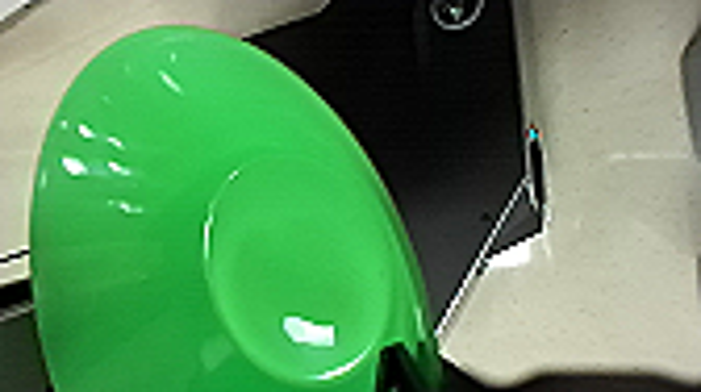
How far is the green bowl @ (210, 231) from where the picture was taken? Looks like 18.9 centimetres.
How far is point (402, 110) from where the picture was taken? Looks like 43.5 centimetres.
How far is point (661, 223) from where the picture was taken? Looks like 59.0 centimetres.
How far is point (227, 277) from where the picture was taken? Looks like 18.8 centimetres.
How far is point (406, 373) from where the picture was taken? Looks like 10.3 centimetres.
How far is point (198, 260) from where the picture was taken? Looks like 19.1 centimetres.
